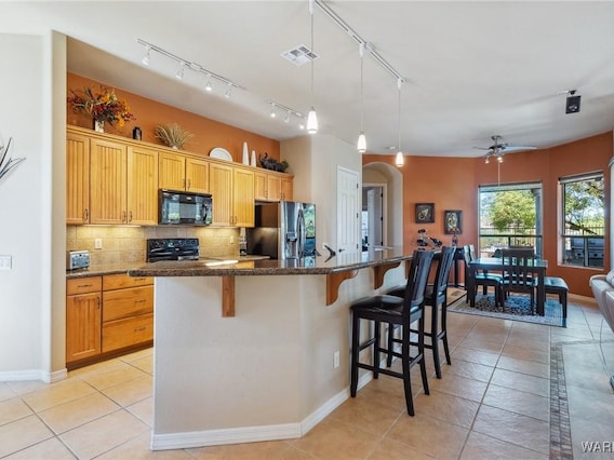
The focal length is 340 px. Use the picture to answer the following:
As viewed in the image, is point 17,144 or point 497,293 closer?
point 17,144

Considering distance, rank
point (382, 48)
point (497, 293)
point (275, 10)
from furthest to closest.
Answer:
1. point (497, 293)
2. point (382, 48)
3. point (275, 10)

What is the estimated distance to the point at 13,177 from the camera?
2.79 meters

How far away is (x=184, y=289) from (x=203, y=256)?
2.83m

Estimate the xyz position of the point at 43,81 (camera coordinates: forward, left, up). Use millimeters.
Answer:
(2851, 2277, 1285)

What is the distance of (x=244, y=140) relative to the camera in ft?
17.5

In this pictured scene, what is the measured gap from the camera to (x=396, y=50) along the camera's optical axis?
3.03m

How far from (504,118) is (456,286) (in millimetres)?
3667

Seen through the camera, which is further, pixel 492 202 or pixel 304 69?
pixel 492 202

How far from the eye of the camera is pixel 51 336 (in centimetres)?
277

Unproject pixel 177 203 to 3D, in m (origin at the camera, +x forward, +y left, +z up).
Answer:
(4.00, 1.55, 0.32)

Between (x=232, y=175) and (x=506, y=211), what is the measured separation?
5.85m

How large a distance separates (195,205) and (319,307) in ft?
8.40

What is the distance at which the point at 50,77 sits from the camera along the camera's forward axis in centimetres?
280

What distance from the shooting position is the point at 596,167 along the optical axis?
595 cm

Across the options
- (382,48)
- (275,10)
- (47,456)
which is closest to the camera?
(47,456)

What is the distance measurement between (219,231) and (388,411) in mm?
3380

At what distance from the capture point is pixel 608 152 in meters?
5.74

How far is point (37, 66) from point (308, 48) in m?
2.36

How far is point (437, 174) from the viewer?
24.9 feet

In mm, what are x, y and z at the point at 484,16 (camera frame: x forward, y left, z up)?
(2552, -1313, 1582)

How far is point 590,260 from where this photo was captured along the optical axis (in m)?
6.19
